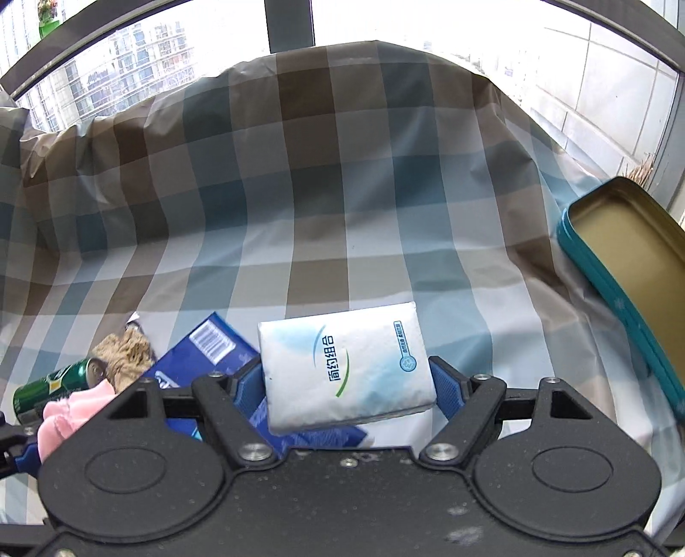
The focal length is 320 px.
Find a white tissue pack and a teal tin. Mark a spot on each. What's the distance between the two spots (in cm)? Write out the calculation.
White tissue pack: at (358, 366), depth: about 11.9 cm
Teal tin: at (621, 238), depth: about 30.0 cm
Difference in the image plane: about 35.7 cm
Depth difference = 30.0 - 11.9 = 18.1 cm
Distance = sqrt(difference in the image plane^2 + depth difference^2) = sqrt(35.7^2 + 18.1^2) = 40.0 cm
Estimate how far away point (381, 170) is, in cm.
37.4
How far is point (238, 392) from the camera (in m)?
0.10
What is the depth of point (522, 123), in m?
0.38
